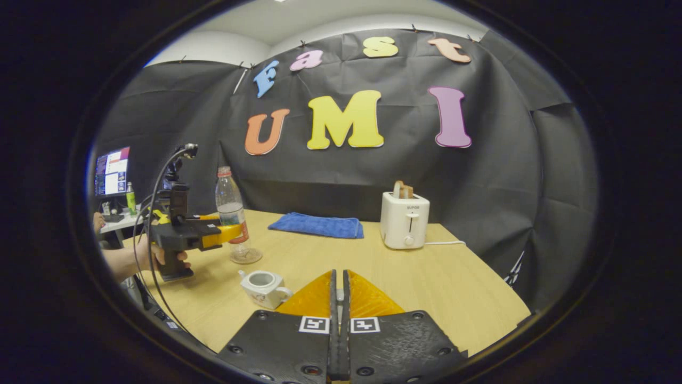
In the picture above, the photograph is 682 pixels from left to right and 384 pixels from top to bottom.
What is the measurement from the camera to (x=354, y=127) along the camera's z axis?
67.8 centimetres

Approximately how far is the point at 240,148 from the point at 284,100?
1.418ft

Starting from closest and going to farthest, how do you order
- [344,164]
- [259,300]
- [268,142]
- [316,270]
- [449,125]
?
[259,300] < [316,270] < [449,125] < [344,164] < [268,142]

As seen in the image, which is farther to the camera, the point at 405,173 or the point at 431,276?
the point at 405,173

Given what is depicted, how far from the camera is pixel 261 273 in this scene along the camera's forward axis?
23.7 cm

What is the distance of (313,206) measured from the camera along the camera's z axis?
2.589ft

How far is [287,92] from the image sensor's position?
785 millimetres

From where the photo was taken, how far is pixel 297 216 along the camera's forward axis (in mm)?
731

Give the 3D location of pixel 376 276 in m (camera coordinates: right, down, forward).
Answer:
(0.074, 0.202, 0.336)

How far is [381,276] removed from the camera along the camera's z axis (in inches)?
13.31

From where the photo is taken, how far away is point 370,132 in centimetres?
65.5

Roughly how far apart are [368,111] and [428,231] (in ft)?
2.012

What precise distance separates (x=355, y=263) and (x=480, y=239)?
0.563 metres

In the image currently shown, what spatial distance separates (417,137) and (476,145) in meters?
0.250

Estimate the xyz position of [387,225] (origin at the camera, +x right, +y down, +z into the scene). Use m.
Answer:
(0.132, 0.101, 0.502)

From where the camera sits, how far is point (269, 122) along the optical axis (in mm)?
835

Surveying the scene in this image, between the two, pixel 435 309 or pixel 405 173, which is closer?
pixel 435 309
